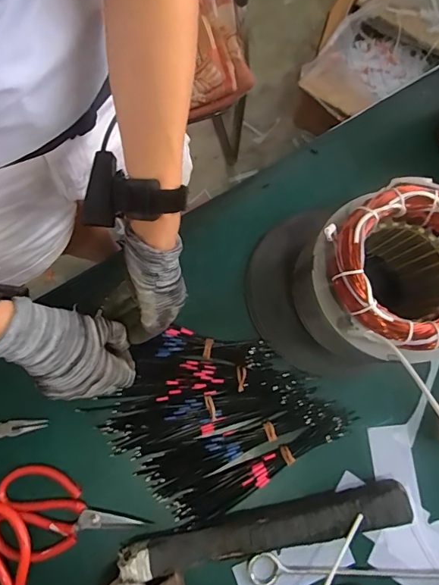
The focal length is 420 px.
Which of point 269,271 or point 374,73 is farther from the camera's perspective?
point 374,73

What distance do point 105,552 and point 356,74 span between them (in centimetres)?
112.8

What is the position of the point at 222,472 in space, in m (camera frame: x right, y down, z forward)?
(0.003, 0.190, 0.469)

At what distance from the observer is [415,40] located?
104.4cm

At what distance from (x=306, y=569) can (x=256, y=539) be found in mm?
68

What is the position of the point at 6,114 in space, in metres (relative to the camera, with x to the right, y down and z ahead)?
(-0.165, -0.137, 0.311)

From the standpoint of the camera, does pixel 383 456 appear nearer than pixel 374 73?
Yes

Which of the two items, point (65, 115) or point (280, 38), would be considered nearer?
point (65, 115)

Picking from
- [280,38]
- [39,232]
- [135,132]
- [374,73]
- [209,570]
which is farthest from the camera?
[280,38]

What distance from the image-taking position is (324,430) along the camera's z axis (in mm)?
476

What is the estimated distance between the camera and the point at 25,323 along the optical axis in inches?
13.77

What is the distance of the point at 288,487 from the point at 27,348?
12.08 inches

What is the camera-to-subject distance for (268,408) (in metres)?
0.483

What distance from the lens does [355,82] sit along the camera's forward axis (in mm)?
1031

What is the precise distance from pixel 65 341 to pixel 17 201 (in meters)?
0.177

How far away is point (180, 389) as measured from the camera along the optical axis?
0.480m

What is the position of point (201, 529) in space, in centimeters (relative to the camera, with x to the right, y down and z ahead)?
(-1.9, 23.7, 44.7)

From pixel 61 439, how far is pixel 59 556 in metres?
0.109

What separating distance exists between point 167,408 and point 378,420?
0.237m

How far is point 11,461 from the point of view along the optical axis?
0.459 meters

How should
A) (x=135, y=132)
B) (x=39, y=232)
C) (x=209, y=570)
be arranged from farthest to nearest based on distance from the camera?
(x=39, y=232) > (x=209, y=570) > (x=135, y=132)

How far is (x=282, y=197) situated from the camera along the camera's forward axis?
1.756 feet

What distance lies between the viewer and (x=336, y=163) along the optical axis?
1.780ft
